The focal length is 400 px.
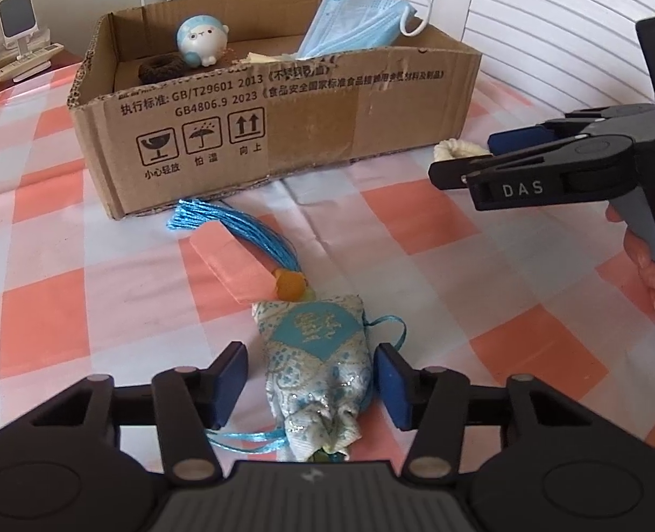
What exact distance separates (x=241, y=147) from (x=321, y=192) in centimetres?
5.6

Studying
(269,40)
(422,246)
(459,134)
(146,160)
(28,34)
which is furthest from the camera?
(28,34)

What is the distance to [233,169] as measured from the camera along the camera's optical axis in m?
0.218

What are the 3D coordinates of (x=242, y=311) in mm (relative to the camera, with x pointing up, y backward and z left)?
(-21, -182, 39)

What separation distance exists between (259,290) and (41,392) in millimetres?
116

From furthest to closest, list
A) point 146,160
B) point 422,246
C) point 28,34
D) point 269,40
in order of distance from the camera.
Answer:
point 28,34
point 269,40
point 422,246
point 146,160

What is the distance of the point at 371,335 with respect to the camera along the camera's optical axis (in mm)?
177

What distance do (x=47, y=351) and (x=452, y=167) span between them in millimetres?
233

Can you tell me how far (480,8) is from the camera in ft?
1.281

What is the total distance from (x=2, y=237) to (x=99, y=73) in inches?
5.19

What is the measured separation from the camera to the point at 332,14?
0.738ft

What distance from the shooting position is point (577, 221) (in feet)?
0.788

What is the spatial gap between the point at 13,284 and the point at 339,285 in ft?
0.598

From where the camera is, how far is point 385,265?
0.205 m

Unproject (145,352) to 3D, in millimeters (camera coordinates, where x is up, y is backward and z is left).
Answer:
(-39, -163, 81)

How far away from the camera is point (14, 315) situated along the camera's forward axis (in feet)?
0.535

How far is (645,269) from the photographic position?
0.169 meters

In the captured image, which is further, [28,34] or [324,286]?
[28,34]

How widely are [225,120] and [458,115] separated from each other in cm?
16.5

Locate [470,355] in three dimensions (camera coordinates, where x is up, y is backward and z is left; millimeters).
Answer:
(-41, -173, -65)

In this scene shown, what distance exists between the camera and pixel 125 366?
0.157m

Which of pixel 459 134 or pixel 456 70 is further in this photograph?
pixel 459 134

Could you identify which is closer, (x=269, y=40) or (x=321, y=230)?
(x=321, y=230)
